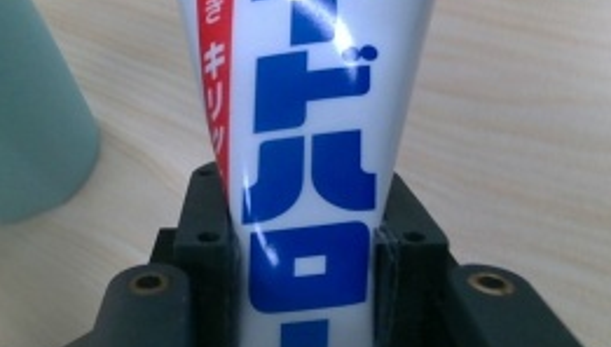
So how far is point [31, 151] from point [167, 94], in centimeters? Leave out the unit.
7.7

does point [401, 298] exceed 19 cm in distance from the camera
No

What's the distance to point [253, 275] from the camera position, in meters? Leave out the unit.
0.081

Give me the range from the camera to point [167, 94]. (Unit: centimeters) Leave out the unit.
24.8

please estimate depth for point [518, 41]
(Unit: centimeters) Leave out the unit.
24.1

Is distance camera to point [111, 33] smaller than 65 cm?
Yes

